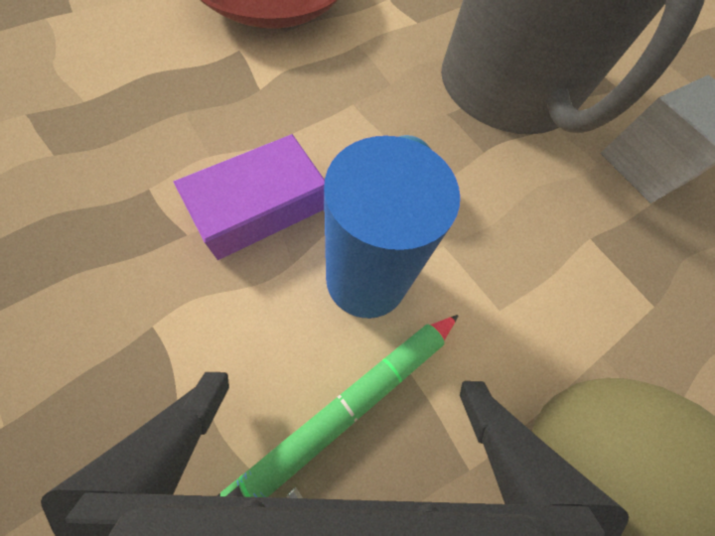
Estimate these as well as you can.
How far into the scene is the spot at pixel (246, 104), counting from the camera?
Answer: 18.7 centimetres.
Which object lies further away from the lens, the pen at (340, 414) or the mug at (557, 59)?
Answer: The mug.
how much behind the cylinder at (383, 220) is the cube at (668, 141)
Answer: 7.7 centimetres.
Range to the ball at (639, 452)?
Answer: 8.4 centimetres.
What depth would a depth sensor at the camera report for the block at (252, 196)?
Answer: 14.1 centimetres.
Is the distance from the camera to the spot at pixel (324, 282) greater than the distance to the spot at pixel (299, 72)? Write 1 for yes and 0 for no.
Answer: 0
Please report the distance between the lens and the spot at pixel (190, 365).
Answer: 13.1 centimetres.
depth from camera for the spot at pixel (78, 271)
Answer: 14.2 centimetres.
